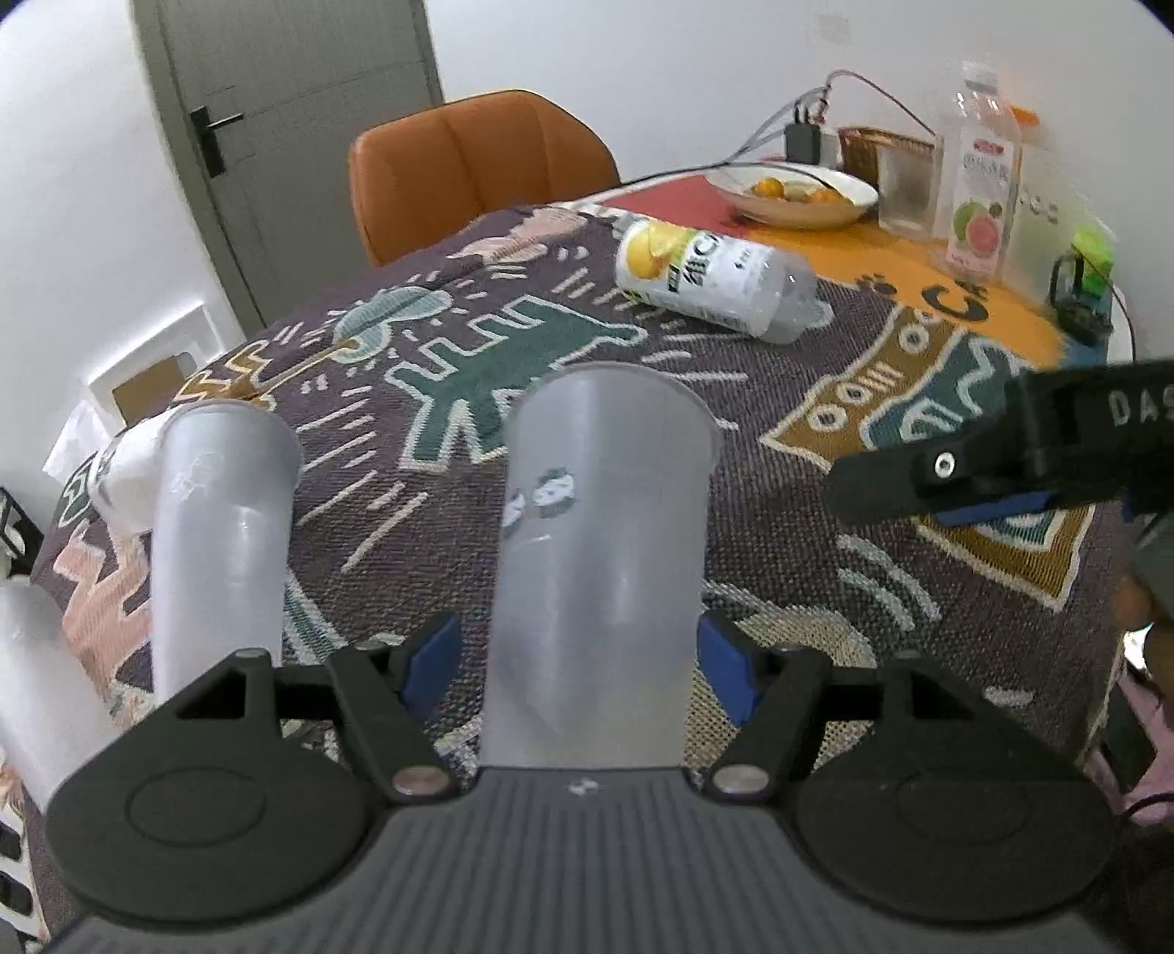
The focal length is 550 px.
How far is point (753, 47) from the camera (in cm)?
69.6
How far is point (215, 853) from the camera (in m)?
0.038
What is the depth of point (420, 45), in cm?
124.8
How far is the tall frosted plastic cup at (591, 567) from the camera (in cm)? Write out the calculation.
True size ≈ 5.8 cm
Edge pixels: (498, 560), (703, 576)
Apparent size = √((703 - 498)² + (576 - 560)²) = 206 px
Depth = focal length · true size / apparent size = 550 · 5.8 / 206 = 15.5 cm
